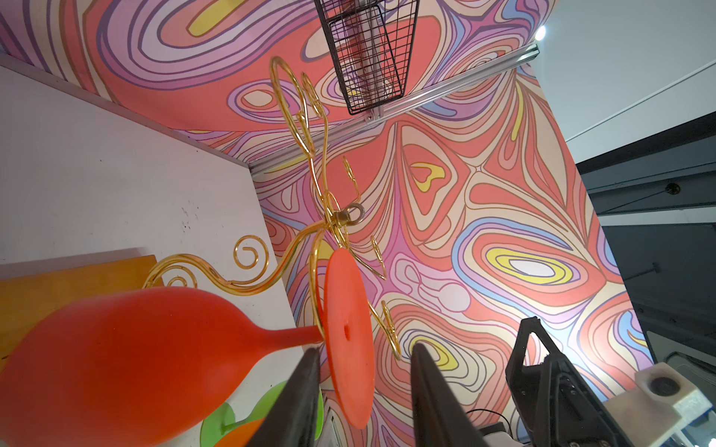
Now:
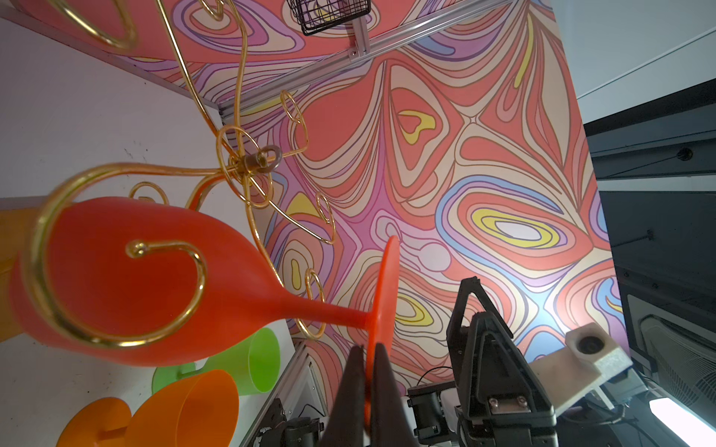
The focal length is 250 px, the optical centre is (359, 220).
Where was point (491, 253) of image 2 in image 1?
[509, 291]
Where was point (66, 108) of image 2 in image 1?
[143, 177]
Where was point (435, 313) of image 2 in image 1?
[459, 356]
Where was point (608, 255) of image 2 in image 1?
[621, 288]
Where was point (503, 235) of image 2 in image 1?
[519, 272]
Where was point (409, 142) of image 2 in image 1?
[422, 190]
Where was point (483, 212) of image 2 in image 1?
[496, 252]
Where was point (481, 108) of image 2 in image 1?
[485, 159]
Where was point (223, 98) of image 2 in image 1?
[253, 159]
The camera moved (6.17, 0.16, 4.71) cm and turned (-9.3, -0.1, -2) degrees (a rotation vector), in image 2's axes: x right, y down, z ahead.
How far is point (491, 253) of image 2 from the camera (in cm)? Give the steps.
Same point in image 1: (509, 291)
Lens distortion: small
With the camera's turn undone = (509, 291) rotated by (9.3, 0.1, 2) degrees = (503, 254)
Shift in x = 503 − 491 = 12 px
Pixels from centre = 503 − 359 = 144 px
Depth = (focal length × move right − pixels from centre × move ahead) / shift = (250 × 6.17 − 144 × 4.71) / 12 = (1542.5 − 678.24) / 12 = 864.26 / 12 = 72.0 cm
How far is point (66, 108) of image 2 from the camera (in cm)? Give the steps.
Same point in image 1: (143, 177)
Lens distortion: small
With the camera's turn undone = (143, 177) rotated by (9.3, 0.1, 2) degrees = (136, 126)
Shift in x = 136 − 66 = 70 px
Pixels from centre = 136 − 359 = -223 px
Depth = (focal length × move right − pixels from centre × move ahead) / shift = (250 × 6.17 − (-223) × 4.71) / 70 = (1542.5 − (-1050.33)) / 70 = 2592.83 / 70 = 37.0 cm
